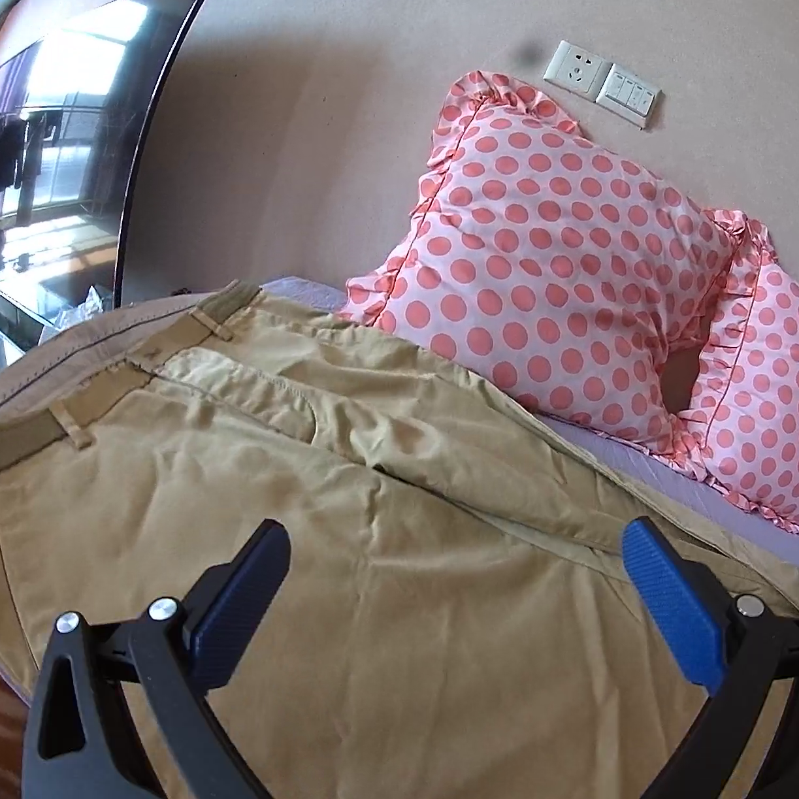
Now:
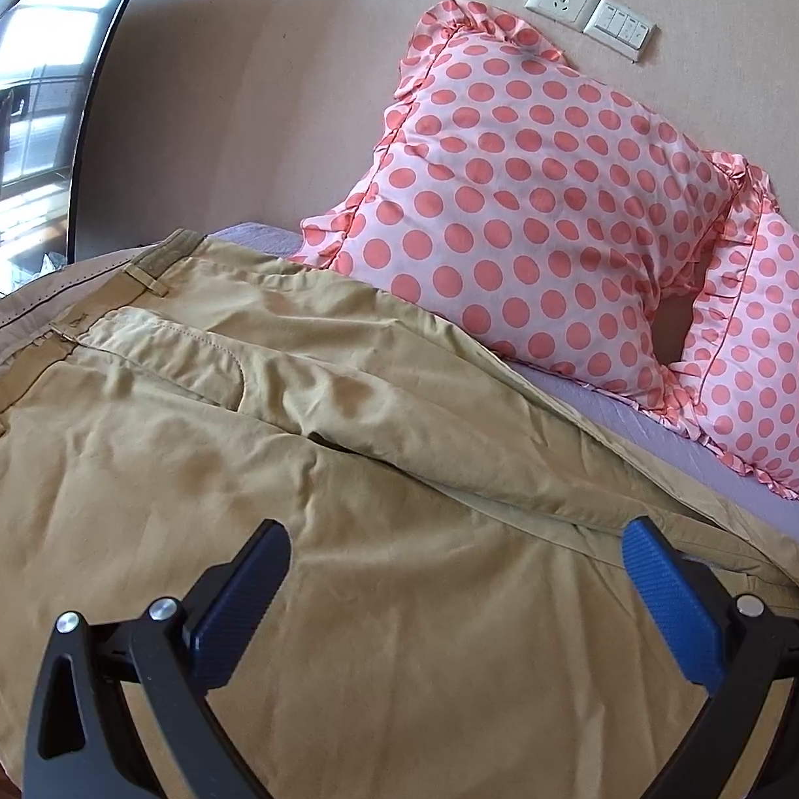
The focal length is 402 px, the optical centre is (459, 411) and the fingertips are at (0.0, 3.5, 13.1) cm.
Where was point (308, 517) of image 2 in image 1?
[374, 531]
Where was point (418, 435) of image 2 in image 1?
[463, 468]
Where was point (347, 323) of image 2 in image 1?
[393, 376]
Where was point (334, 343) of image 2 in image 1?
[383, 392]
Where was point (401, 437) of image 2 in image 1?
[450, 469]
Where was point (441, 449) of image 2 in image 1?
[482, 480]
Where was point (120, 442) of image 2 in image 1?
[207, 462]
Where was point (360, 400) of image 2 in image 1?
[415, 440]
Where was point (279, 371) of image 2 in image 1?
[346, 413]
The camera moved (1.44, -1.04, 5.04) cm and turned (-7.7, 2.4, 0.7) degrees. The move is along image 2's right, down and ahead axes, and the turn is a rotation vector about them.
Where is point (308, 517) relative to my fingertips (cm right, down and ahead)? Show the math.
Same point in image 1: (374, 531)
Lens distortion: too large to triangulate
Depth by eye ≈ 17.9 cm
Right of the camera ≈ -7.3 cm
Down from the camera ≈ 5.1 cm
From the fingertips = (right, down, depth) − fingertips = (-7.3, 5.1, 17.9) − (0.0, 3.5, 13.1) = (-7.3, 1.6, 4.8) cm
Would closing now pinch that exact spot? no
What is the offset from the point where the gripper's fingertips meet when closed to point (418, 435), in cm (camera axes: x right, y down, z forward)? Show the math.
Same point in image 1: (463, 468)
Lens distortion: small
With the camera's turn undone = (463, 468) rotated by (7.7, -2.4, -0.7) degrees = (447, 414)
Parallax in x = 447 − 418 = 29 px
Pixels from centre = 447 − 459 = -12 px
Depth = (focal length × move right − pixels from centre × move ahead) ÷ parallax = (402 × 1.44 − (-12) × 5.04) ÷ 29 = (578.88 − (-60.48)) ÷ 29 = 639.36 ÷ 29 = 22.0 cm
Right of the camera = (x − centre x) × depth ÷ focal length = (418 − 459) × 22.0 ÷ 402 = -2.2 cm
Down from the camera = (y − centre y) × depth ÷ focal length = (435 − 411) × 22.0 ÷ 402 = 1.3 cm
From the fingertips = (right, down, depth) − fingertips = (-2.2, 1.3, 22.0) − (0.0, 3.5, 13.1) = (-2.2, -2.2, 8.9) cm
Would closing now pinch that exact spot? no
